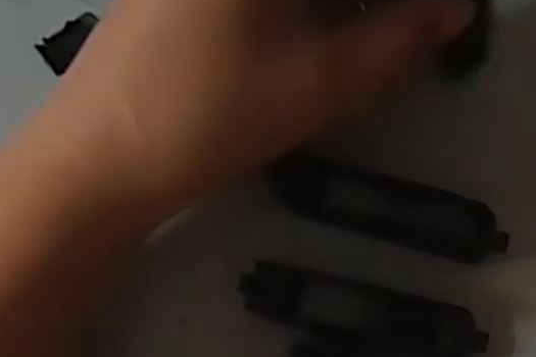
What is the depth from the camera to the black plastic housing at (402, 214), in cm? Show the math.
Edge pixels: (266, 174), (508, 244)
True span across the view: about 7.8 cm
Span in the image = sqrt((508 - 266)^2 + (244 - 174)^2) = 252 px
Focal length: about 800 px
Depth = focal length * true span / span in the image = 800 * 7.8 / 252 = 24.8 cm
